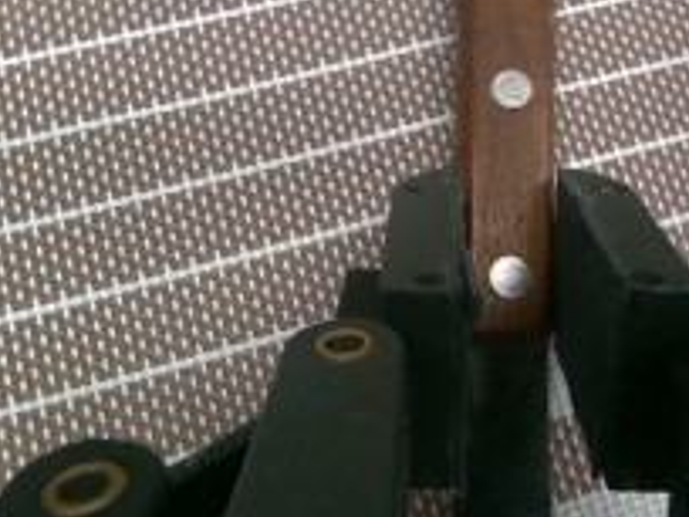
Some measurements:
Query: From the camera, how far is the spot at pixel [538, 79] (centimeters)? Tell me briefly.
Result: Looking through the camera, the spot at pixel [538, 79] is about 9.9 cm away.
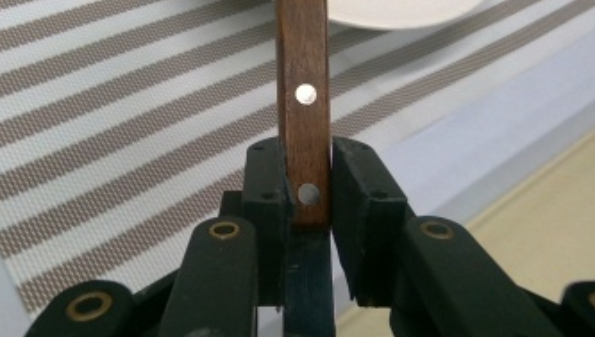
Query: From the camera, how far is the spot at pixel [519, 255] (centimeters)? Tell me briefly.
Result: Looking through the camera, the spot at pixel [519, 255] is about 20.2 cm away.
